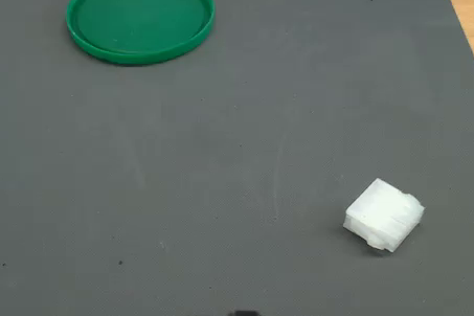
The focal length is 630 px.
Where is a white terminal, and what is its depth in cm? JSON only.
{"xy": [385, 216], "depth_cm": 27.4}
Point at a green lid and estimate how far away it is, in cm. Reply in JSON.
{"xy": [140, 16], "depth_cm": 38.7}
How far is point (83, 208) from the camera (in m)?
0.294
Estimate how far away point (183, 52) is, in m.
0.364
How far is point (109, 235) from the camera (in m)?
0.283
